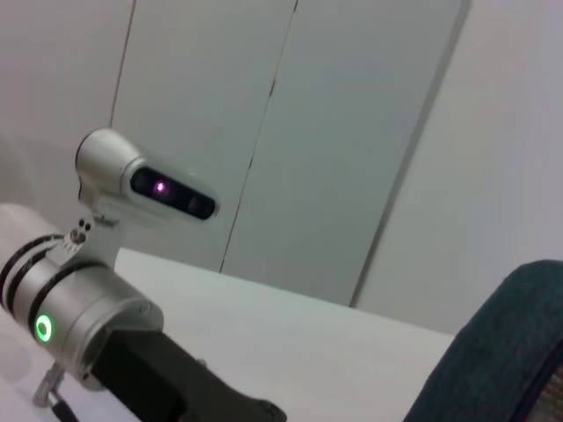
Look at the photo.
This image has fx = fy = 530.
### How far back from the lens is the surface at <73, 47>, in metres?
Approximately 1.113 metres.

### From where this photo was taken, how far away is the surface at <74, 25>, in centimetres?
I'd say 109.6 centimetres.

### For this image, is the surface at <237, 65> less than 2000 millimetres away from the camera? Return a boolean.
true

